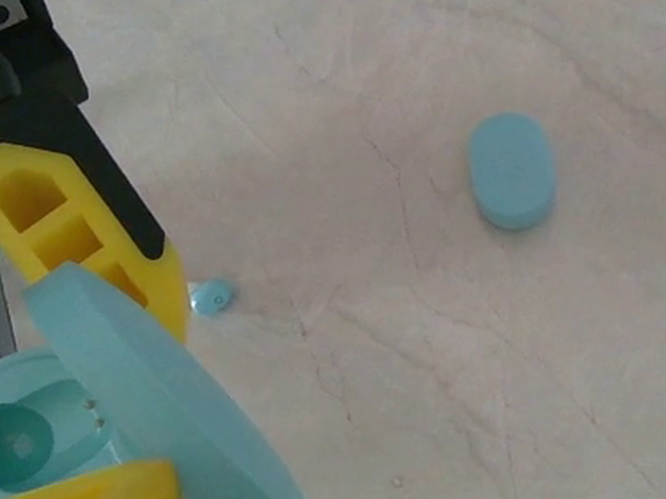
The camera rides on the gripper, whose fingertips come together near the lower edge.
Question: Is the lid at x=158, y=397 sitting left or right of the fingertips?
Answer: left

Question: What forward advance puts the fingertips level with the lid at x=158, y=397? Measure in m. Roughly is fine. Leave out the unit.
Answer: 0.01

